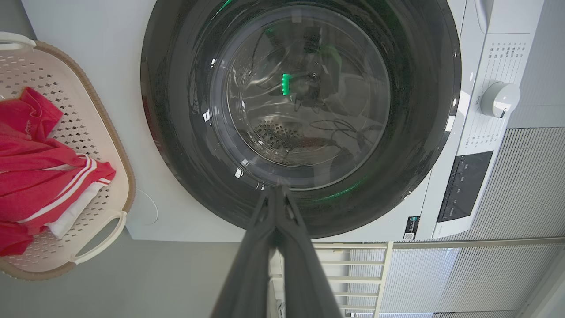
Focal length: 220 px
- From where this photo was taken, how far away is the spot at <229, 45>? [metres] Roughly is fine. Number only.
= 0.31
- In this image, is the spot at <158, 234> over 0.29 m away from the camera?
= Yes.
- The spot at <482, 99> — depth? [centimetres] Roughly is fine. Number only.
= 29
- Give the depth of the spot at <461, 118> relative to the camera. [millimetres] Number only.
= 308
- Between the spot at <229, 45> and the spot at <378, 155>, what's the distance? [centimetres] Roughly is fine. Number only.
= 28
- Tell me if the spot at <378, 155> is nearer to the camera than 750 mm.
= Yes.
